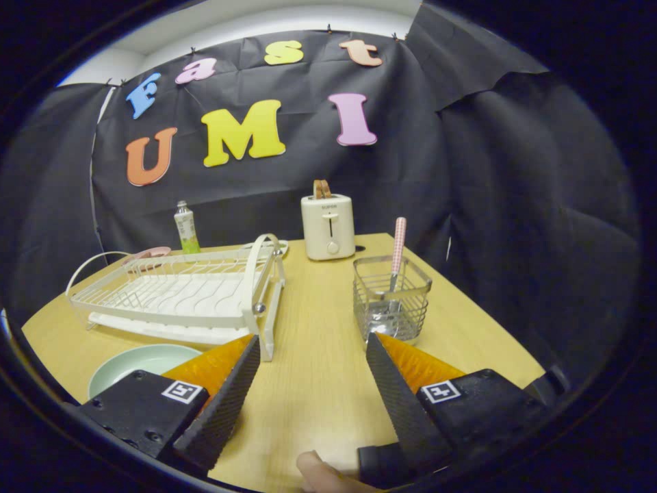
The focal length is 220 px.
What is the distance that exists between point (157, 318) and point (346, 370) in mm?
236

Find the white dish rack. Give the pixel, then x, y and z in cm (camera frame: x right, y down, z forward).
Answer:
[181,294], at (-29.7, 10.9, 36.3)

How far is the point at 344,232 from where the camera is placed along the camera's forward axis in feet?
1.719

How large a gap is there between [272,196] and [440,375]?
2.724 feet

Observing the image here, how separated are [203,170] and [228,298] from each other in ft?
2.239

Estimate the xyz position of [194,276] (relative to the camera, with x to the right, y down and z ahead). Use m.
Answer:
(-0.305, 0.078, 0.431)

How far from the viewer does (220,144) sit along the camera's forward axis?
724 millimetres

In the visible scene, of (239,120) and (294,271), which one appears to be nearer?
(294,271)

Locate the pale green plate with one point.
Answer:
(135,363)

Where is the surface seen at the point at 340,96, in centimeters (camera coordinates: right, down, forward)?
(6.3, -73.6, 72.4)

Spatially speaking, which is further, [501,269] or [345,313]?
[501,269]

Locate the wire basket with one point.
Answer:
[391, 305]

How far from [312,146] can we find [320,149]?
0.113ft

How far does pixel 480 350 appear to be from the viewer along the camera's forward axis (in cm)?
19.1

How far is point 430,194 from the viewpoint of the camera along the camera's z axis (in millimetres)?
850

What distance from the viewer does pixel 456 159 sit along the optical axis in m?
0.742

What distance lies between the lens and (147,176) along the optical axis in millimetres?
691

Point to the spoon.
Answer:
(398, 250)

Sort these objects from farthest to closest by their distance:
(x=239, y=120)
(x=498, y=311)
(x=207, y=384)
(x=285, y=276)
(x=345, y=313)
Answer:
1. (x=239, y=120)
2. (x=498, y=311)
3. (x=285, y=276)
4. (x=345, y=313)
5. (x=207, y=384)

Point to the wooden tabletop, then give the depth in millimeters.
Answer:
(316, 383), 186 millimeters

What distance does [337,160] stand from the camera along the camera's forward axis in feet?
2.633

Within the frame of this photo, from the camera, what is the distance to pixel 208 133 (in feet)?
2.294
